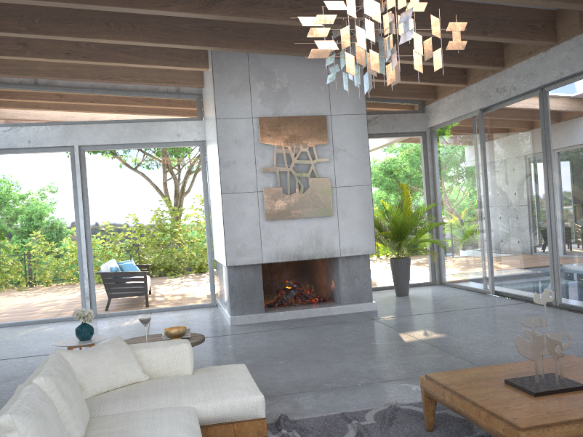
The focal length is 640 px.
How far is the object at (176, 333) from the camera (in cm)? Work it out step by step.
Endpoints: (164, 334), (186, 331)
Actual span ≈ 17.7 cm
Span in the image = √((186 − 164)² + (334 − 331)²) = 22 px
Depth = focal length × actual span ÷ span in the image = 640 × 17.7 ÷ 22 = 514.9 cm
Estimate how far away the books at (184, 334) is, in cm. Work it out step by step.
Endpoints: (162, 333), (190, 332)
Actual span ≈ 22.9 cm
Span in the image = √((190 − 162)² + (333 − 332)²) = 28 px
Depth = focal length × actual span ÷ span in the image = 640 × 22.9 ÷ 28 = 523.4 cm
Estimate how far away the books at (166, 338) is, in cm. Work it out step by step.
Endpoints: (161, 337), (190, 334)
Actual span ≈ 23.6 cm
Span in the image = √((190 − 161)² + (337 − 334)²) = 29 px
Depth = focal length × actual span ÷ span in the image = 640 × 23.6 ÷ 29 = 520.8 cm
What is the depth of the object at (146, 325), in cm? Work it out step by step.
Endpoints: (142, 317), (148, 341)
Actual span ≈ 19.1 cm
Span in the image = √((148 − 142)² + (341 − 317)²) = 25 px
Depth = focal length × actual span ÷ span in the image = 640 × 19.1 ÷ 25 = 489.0 cm
